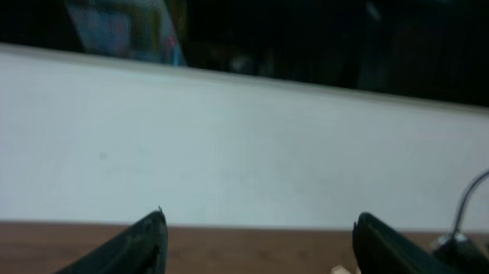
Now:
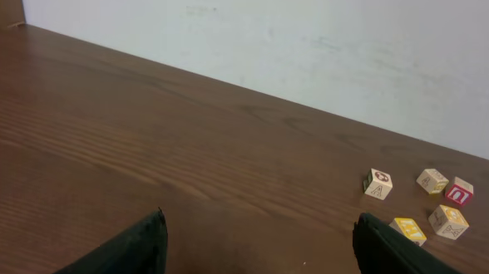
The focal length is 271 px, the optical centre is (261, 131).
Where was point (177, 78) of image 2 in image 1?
[99, 236]
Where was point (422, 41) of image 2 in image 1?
[304, 157]
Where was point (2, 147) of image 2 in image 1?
out of view
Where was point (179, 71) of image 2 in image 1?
[100, 226]
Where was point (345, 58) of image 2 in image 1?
[250, 182]
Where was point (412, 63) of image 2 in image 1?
[303, 173]
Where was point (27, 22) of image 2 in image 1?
out of view
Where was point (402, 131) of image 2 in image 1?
[315, 225]
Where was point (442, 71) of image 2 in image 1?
[328, 174]
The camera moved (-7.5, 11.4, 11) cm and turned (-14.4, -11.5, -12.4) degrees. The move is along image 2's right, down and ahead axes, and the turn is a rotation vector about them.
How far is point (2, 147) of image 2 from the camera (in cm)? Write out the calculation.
Same point in image 1: out of view, so can't triangulate
Depth ≈ 29.8 cm
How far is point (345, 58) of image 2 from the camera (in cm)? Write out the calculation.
Same point in image 1: (250, 182)
Lens distortion: small
Without the rotation = (250, 182) rotated by (14.4, 11.5, 12.4) degrees = (301, 116)
Disparity in y = 116 - 58 = 58 px
Pixels from centre = 116 - 131 = -15 px
Depth = (focal length · move down - pixels from centre · move ahead) / disparity = (271 · 11.4 - (-15) · 11) / 58 = (3089.4 - (-165)) / 58 = 3254.4 / 58 = 56.1 cm
